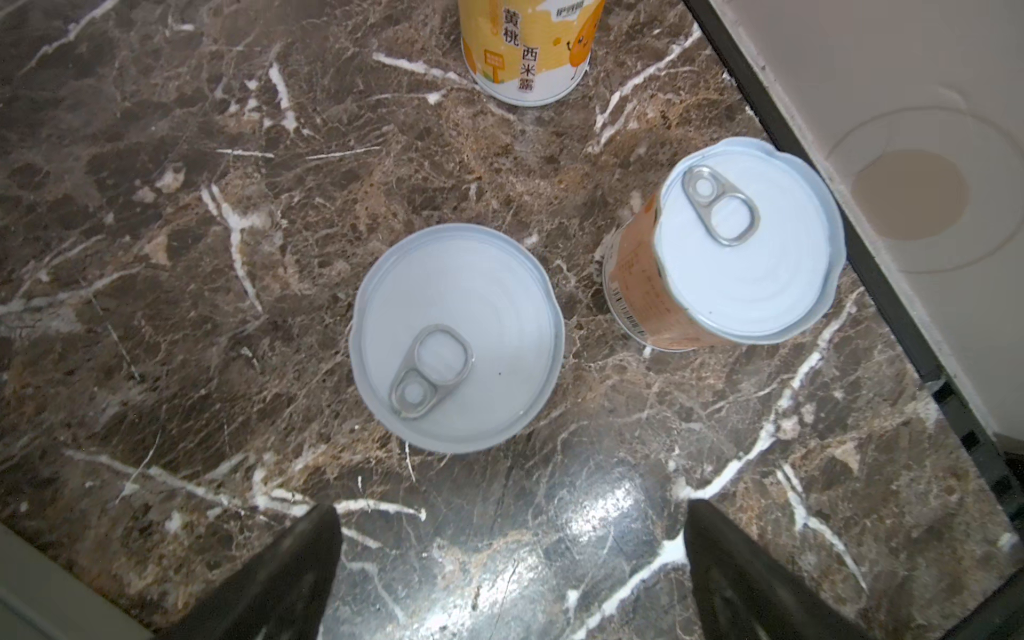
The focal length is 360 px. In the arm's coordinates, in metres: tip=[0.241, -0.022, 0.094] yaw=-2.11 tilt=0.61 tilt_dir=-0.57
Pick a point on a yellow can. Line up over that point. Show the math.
Yellow can: pixel (528, 41)
Spot straight below the gripper: (504, 450)
Offset right in the picture ≈ 0.011 m
Offset up in the picture ≈ 0.177 m
Picture right, in the arm's axes = (cos(yaw), sin(yaw)) = (cos(-2.11), sin(-2.11)) = (-0.513, -0.858)
Picture up, in the arm's axes = (-sin(yaw), cos(yaw)) = (0.858, -0.513)
Move = offset right × picture right + offset up × picture up = 0.011 × (-0.513, -0.858) + 0.177 × (0.858, -0.513) = (0.146, -0.100) m
New position = tip + move = (0.241, -0.022) + (0.146, -0.100) = (0.387, -0.122) m
Length of the move = √(0.146² + (-0.100)²) = 0.177 m
Lined up to begin with (within 0.02 m)? 0.177 ≥ 0.02, so no
